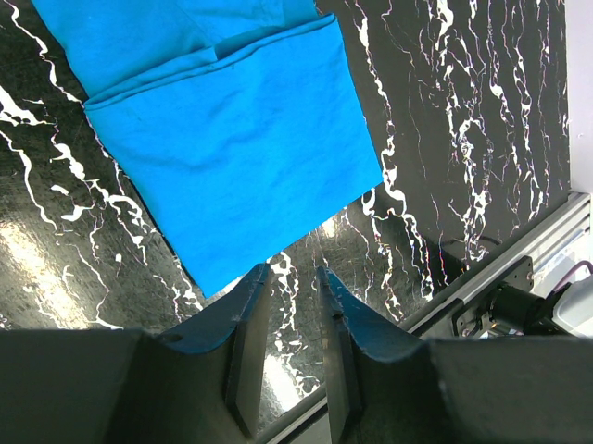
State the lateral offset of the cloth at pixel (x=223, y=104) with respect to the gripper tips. left: 6.1 centimetres
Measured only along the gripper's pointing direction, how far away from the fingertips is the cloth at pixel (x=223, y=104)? 18.9 centimetres
